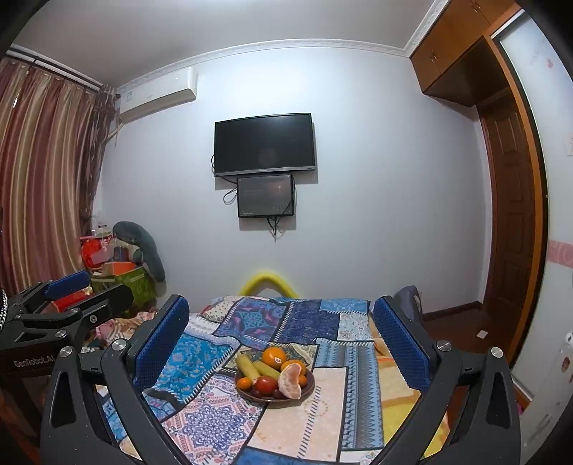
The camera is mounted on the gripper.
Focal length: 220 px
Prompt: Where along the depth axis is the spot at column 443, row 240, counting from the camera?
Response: Around 1.48 m.

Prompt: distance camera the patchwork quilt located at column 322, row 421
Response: Around 0.33 m.

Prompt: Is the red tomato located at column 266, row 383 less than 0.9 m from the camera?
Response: Yes.

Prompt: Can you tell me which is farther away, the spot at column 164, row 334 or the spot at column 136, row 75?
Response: The spot at column 136, row 75.

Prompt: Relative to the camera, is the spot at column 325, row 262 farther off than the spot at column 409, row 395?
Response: Yes.

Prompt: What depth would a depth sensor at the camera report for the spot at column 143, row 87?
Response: Around 1.42 m.

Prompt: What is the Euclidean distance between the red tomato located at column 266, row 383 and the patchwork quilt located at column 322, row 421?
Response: Around 0.15 m.

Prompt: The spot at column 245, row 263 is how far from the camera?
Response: Around 1.64 m.

